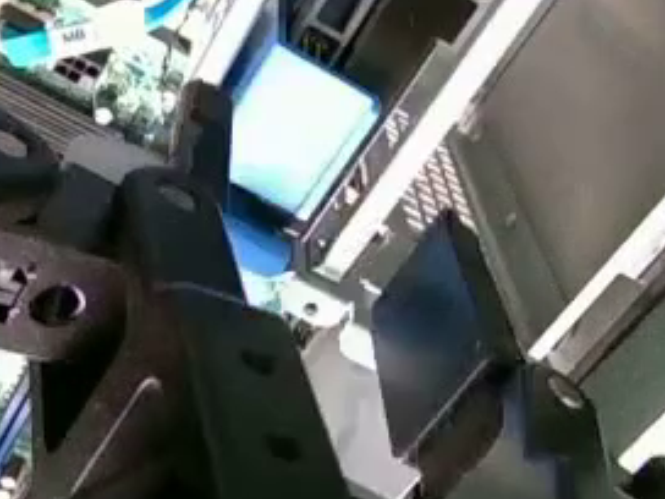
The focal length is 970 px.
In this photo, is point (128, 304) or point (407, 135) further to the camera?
point (407, 135)

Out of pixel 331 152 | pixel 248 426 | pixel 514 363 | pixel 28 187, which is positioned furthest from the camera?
pixel 331 152

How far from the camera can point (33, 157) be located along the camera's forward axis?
10.7 cm

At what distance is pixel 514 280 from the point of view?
0.817 feet

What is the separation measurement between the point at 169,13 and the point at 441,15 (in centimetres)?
10.7

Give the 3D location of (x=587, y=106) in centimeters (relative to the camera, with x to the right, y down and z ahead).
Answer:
(6.8, -3.8, 26.5)

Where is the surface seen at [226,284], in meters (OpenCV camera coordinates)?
(-0.012, 0.004, 0.104)

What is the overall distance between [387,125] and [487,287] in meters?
0.05

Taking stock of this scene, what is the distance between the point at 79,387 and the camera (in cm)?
10.8

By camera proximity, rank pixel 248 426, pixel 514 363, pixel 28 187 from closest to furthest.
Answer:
pixel 248 426 → pixel 28 187 → pixel 514 363

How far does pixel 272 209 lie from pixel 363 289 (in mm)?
31

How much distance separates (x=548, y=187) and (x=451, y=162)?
0.139 ft

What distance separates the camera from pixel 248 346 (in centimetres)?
9.2

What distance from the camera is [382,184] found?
0.18m

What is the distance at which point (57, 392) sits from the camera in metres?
0.11

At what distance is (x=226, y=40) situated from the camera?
171 mm

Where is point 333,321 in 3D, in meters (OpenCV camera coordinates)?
(0.000, 0.014, 0.189)

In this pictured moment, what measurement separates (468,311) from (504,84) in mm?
201

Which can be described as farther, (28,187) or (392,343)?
(392,343)

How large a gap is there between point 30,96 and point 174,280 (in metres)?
0.23

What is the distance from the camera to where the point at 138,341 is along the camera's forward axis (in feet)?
0.32

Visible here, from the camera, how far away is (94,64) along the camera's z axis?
30.3cm

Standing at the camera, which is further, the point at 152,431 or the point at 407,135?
the point at 407,135
